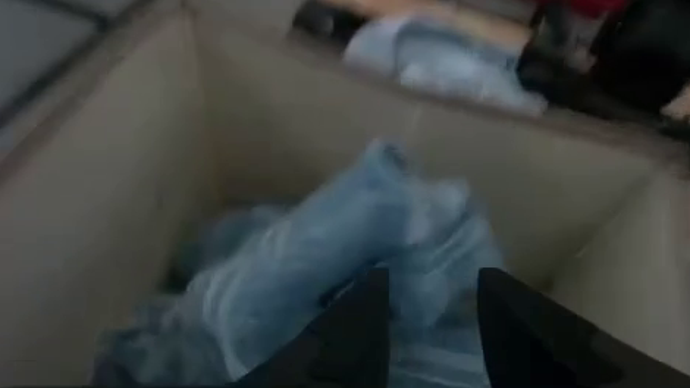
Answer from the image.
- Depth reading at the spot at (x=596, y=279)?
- 25.7 cm.
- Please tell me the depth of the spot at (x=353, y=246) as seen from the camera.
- 15.1 cm.
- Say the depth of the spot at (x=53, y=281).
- 22.6 cm.
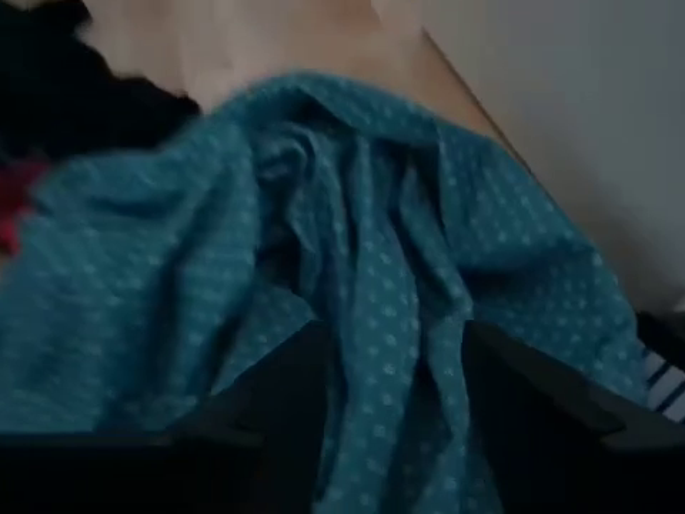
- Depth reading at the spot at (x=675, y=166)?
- 19.0 cm.
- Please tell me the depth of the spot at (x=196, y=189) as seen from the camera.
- 20.3 cm.
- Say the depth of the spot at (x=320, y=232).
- 20.6 cm.
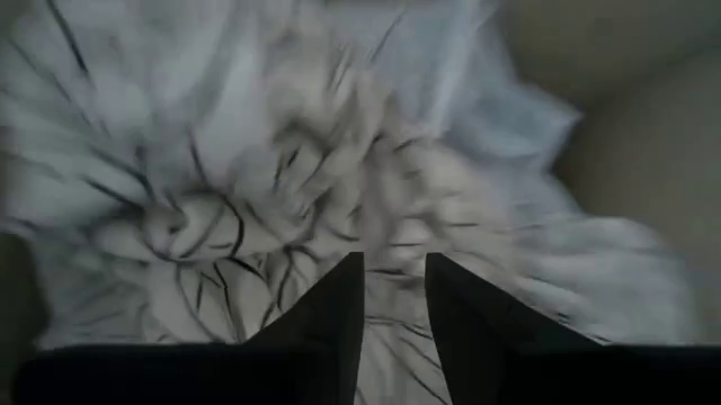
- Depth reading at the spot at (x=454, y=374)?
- 8.2 cm.
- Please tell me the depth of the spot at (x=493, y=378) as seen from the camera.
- 6.4 cm.
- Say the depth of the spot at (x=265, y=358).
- 3.5 cm.
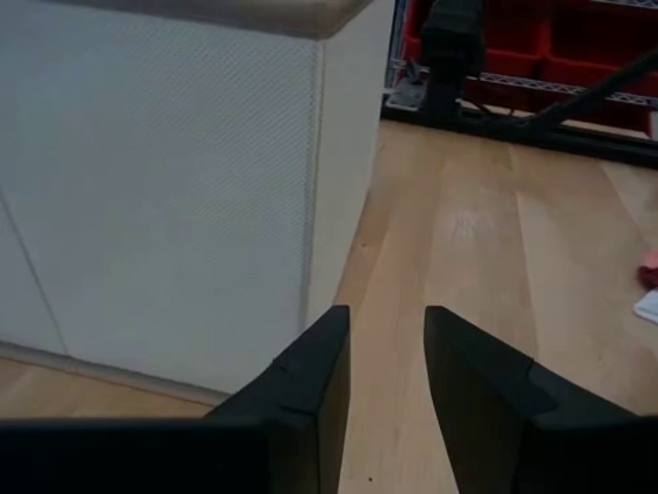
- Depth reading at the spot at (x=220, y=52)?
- 14.4 cm.
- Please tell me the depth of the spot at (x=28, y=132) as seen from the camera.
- 17.6 cm.
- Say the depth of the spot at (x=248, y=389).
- 6.7 cm.
